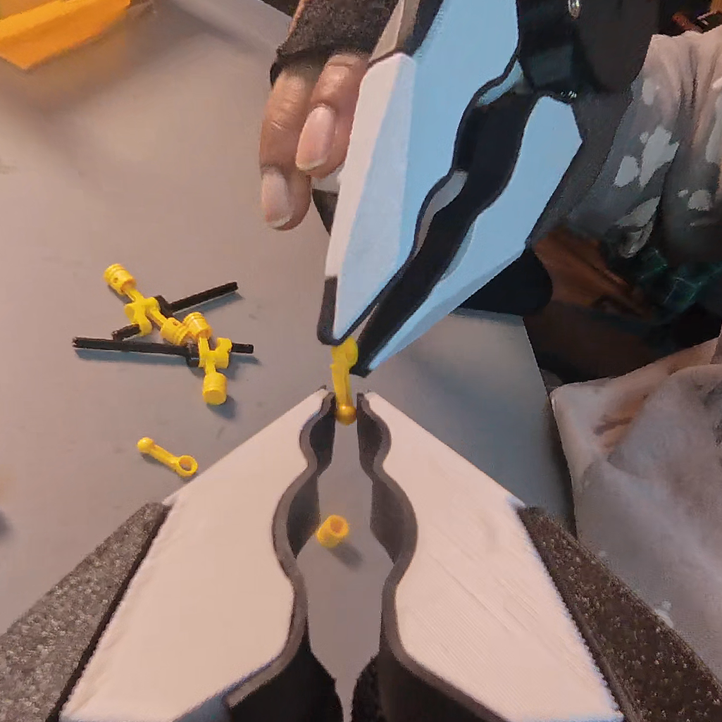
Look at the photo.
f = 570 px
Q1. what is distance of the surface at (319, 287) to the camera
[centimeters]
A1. 33.3

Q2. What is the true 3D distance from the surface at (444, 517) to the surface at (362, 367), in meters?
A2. 0.064

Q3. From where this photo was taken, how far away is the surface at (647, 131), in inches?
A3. 14.9

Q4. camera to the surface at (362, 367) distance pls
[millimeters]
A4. 149

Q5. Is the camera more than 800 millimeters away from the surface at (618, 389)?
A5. No.

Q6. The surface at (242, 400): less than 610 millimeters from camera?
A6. Yes.

